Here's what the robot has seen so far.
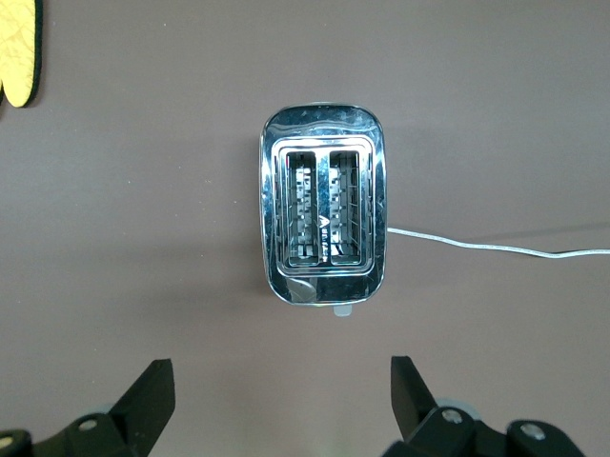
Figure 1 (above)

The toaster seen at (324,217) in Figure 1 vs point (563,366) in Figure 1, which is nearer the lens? the toaster seen at (324,217) in Figure 1
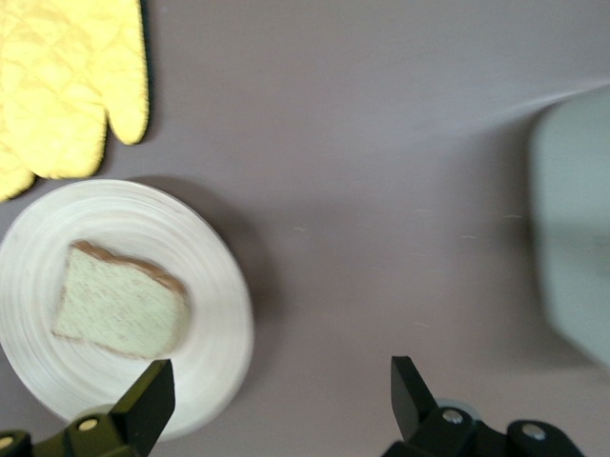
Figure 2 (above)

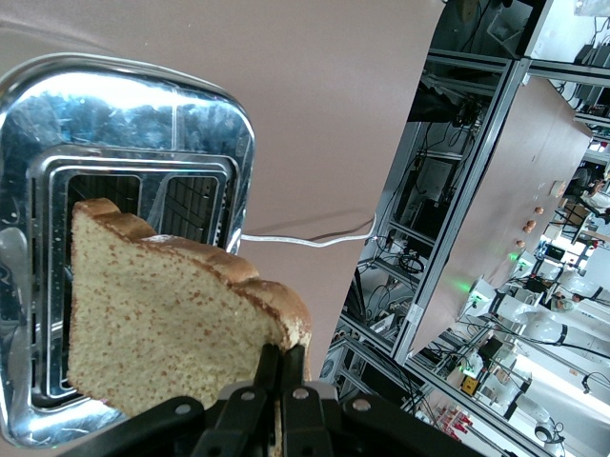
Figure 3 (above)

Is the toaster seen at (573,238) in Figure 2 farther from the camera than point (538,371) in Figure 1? no
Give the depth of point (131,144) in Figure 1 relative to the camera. 60.8 cm
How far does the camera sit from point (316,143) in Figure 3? 55.8 cm
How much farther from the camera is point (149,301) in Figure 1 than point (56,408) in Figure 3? 41.7 cm
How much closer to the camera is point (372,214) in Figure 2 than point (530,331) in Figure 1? 26.1 cm
